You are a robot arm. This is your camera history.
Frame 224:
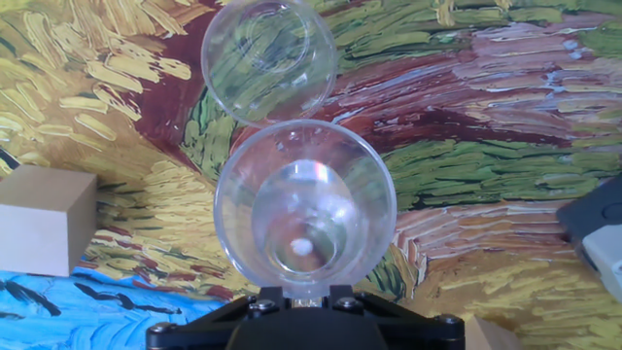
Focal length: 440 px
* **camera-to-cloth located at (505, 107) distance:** 36 centimeters.
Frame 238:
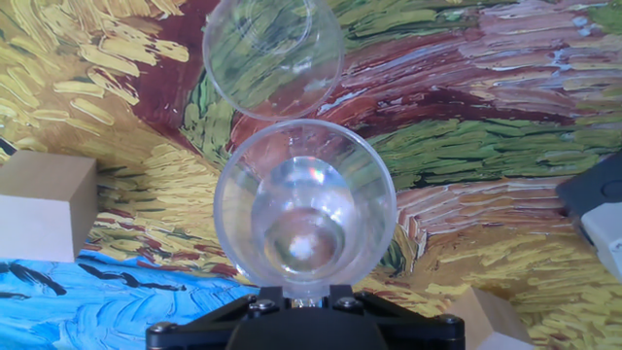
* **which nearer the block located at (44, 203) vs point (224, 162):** The block located at (44, 203).
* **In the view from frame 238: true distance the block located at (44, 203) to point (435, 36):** 31 centimeters.
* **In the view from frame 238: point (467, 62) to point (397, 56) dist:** 6 centimeters.
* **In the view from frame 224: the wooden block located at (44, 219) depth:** 31 centimeters.
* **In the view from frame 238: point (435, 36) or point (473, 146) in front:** Point (435, 36).
